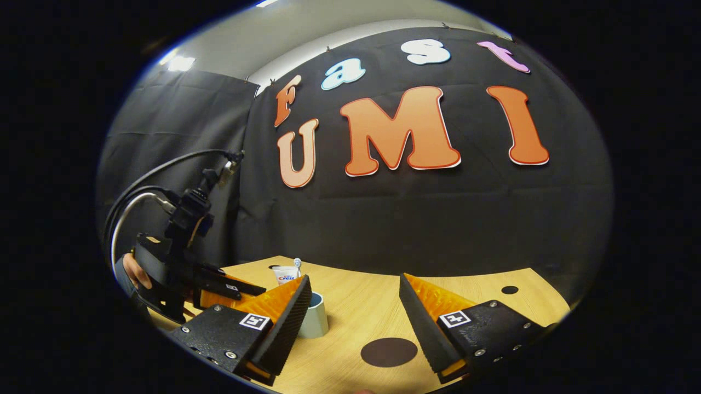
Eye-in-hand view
**Question:** Quick one: depth of pixel (237,258)? Round it. Don't use digits.
**Answer:** eighty-six centimetres

**Question:** Which sits in front relative to the camera, pixel (276,210) or pixel (394,102)?
**Answer:** pixel (394,102)

**Question:** Pixel (351,137) or pixel (468,105): which one is nearer the camera?
**Answer:** pixel (468,105)

**Question:** Could you estimate how far pixel (333,261) is from the camera? Round it. Don't use digits.
**Answer:** sixty-six centimetres

**Question:** Tell me how far into the scene pixel (424,195) sits, measured from the camera. Round it. Don't use digits.
**Answer:** forty-seven centimetres

**Question:** Determine the distance from pixel (468,105) to pixel (333,261). Round it. Don't use digits.
**Answer:** seventy-nine centimetres

